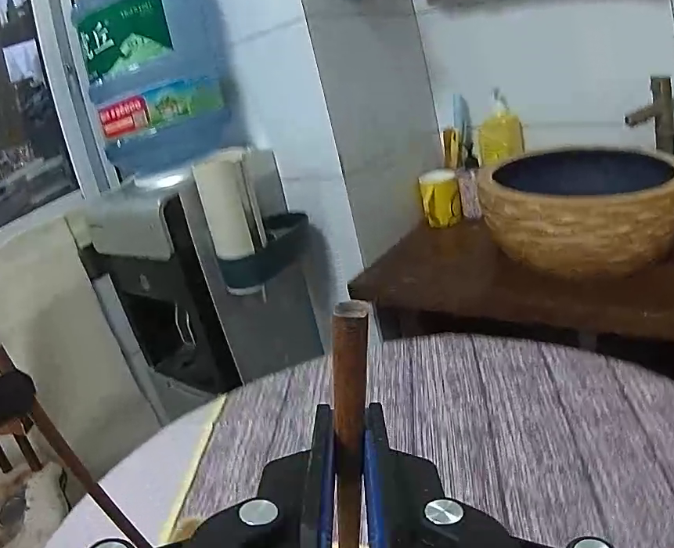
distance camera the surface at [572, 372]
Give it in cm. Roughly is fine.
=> 51 cm.
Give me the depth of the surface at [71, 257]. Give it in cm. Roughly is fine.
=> 94 cm.
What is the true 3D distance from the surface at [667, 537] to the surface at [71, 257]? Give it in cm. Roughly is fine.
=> 111 cm.
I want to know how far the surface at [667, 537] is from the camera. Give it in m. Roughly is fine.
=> 0.28 m.
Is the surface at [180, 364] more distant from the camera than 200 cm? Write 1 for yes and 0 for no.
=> 0
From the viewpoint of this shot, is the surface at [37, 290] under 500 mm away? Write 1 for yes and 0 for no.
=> 0
